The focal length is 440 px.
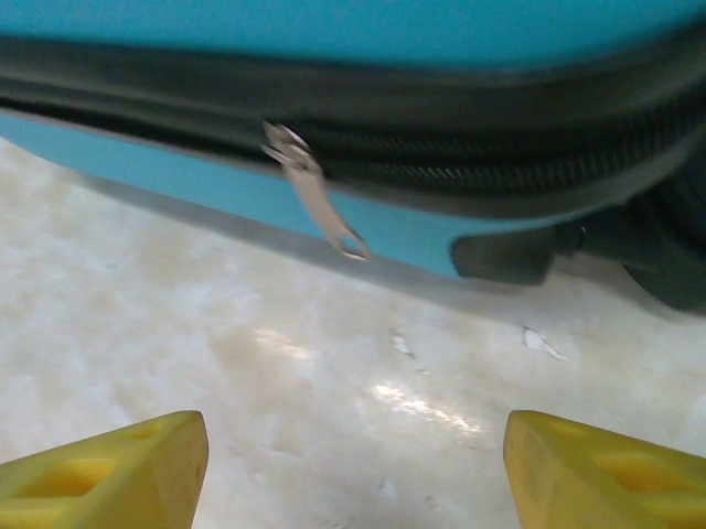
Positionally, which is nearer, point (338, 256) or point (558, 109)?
point (558, 109)

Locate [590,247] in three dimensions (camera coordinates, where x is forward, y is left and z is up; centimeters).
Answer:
(14.7, -8.1, 0.7)

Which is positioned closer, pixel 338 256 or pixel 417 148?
pixel 417 148

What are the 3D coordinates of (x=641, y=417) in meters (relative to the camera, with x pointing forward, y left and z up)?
(0.143, -0.096, -0.049)

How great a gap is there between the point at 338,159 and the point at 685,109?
6.4cm

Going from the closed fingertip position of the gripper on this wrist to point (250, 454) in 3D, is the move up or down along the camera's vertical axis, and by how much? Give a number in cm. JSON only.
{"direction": "down", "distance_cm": 4.3}

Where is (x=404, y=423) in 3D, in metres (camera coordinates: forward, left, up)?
(0.167, -0.020, -0.060)

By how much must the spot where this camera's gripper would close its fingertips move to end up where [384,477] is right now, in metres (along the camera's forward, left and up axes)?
(0.069, -0.011, -0.043)

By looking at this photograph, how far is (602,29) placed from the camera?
2.41 inches

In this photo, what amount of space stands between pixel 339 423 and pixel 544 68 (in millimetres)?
147

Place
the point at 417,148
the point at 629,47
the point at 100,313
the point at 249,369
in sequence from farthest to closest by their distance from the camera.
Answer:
the point at 100,313
the point at 249,369
the point at 417,148
the point at 629,47

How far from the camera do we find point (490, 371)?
16.4 centimetres

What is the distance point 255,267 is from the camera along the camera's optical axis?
216 millimetres

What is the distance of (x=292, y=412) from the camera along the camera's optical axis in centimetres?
18.3

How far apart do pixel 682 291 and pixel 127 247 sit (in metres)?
0.263

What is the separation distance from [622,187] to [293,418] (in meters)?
0.148

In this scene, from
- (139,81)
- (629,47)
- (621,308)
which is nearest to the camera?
(629,47)

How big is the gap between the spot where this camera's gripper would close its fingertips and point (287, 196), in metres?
0.077

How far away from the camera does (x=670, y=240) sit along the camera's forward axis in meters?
0.126

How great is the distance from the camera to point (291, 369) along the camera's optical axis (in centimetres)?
19.0

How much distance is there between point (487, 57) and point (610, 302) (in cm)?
12.5

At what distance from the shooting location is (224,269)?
0.728ft

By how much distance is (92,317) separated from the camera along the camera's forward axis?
24.0 cm

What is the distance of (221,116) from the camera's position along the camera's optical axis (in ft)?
0.348

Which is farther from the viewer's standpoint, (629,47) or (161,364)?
(161,364)

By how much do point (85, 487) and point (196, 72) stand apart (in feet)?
0.284

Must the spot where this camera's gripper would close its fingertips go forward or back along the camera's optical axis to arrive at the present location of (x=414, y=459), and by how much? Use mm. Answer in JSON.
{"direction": "forward", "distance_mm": 68}
